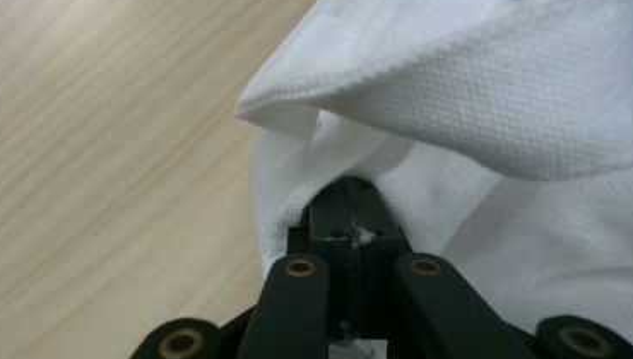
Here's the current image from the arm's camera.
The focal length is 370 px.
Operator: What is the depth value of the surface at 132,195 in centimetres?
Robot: 13.2 centimetres
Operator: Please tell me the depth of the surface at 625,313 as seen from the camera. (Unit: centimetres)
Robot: 9.5 centimetres
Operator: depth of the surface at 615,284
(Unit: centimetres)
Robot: 9.8 centimetres
